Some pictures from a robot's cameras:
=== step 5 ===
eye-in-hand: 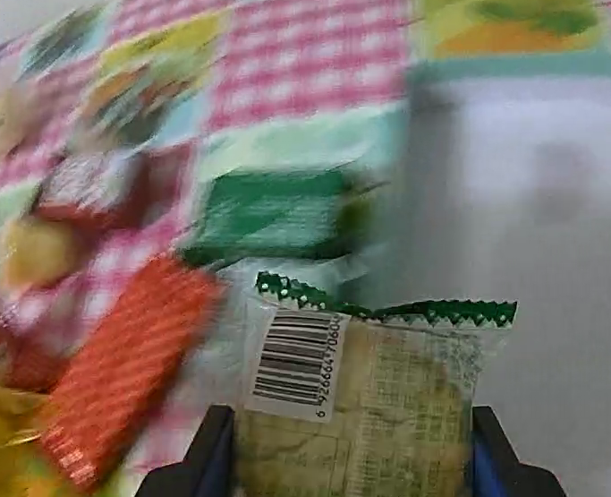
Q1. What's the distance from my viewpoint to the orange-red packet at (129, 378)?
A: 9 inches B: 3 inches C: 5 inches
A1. A: 9 inches

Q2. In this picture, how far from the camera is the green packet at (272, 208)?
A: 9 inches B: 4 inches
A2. A: 9 inches

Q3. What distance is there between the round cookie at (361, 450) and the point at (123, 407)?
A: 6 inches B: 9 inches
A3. A: 6 inches

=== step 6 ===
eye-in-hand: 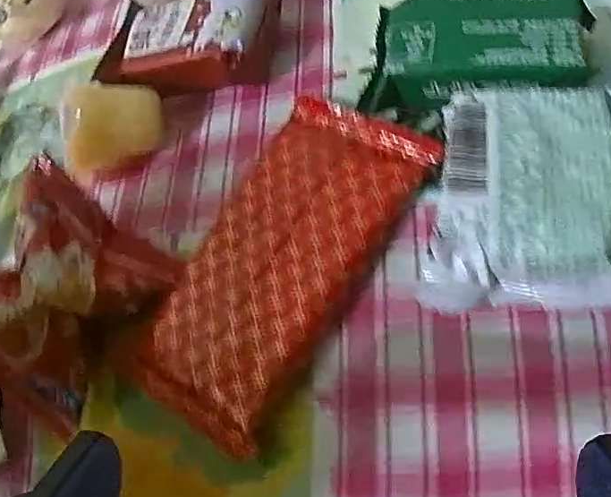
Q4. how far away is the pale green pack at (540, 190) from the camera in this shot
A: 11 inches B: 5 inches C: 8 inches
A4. B: 5 inches

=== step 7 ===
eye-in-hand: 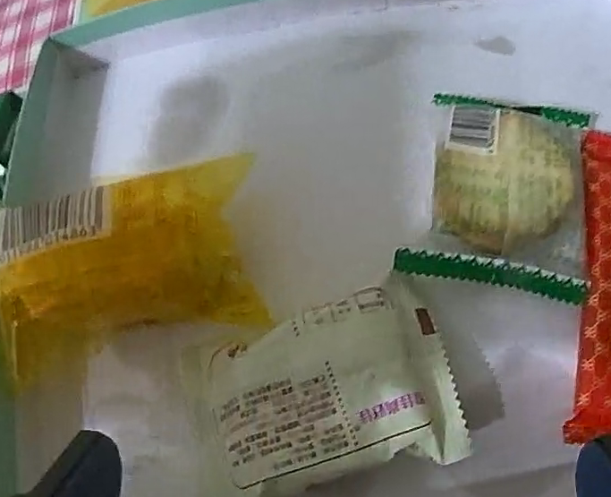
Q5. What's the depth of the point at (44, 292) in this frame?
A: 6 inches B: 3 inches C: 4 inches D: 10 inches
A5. A: 6 inches

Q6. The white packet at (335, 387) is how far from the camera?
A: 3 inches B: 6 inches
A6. B: 6 inches

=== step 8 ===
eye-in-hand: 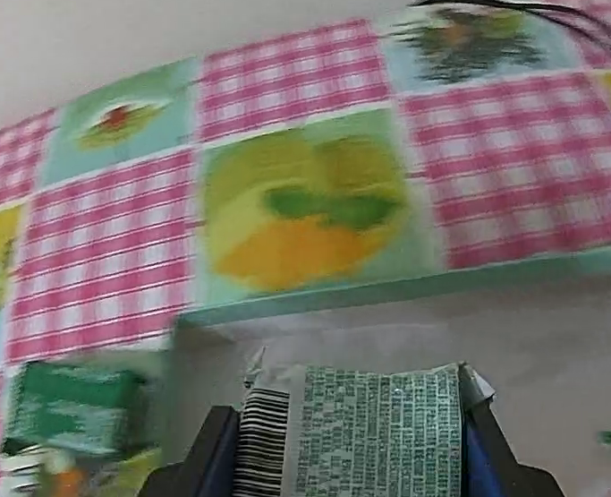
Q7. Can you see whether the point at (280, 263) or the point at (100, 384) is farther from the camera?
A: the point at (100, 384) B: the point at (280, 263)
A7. B: the point at (280, 263)

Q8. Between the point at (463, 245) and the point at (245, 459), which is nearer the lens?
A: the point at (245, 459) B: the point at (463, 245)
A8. A: the point at (245, 459)

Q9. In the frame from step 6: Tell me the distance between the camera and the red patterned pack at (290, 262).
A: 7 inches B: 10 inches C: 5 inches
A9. A: 7 inches

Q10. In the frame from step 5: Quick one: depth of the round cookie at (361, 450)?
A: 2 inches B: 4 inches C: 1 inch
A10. B: 4 inches

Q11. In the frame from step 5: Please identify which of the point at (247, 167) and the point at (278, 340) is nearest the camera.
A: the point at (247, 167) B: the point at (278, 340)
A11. B: the point at (278, 340)

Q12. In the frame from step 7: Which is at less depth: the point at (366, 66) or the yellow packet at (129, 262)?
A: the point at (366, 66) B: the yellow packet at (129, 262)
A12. B: the yellow packet at (129, 262)

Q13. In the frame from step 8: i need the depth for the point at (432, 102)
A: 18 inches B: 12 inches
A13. B: 12 inches

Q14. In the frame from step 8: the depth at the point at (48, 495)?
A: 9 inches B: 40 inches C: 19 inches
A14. A: 9 inches

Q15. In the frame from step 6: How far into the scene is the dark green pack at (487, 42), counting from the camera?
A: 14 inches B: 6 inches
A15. B: 6 inches

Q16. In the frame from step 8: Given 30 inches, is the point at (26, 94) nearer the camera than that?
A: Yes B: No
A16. A: Yes

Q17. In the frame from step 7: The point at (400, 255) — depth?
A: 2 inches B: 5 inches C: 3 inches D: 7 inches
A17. D: 7 inches

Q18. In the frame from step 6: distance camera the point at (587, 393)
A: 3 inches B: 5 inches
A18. B: 5 inches

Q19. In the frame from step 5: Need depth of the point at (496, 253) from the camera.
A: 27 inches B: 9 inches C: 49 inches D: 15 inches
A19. B: 9 inches

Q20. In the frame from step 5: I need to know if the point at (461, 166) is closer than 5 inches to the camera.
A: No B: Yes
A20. A: No

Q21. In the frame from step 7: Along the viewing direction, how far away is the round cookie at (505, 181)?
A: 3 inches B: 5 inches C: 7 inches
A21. C: 7 inches

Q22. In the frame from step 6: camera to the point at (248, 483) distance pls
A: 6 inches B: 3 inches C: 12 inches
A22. A: 6 inches

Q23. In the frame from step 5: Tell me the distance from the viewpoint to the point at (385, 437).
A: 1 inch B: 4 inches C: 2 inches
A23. B: 4 inches

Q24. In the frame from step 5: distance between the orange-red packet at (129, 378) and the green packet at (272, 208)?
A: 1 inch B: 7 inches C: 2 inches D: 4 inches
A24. D: 4 inches

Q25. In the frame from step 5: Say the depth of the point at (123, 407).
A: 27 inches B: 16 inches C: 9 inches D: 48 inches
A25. C: 9 inches

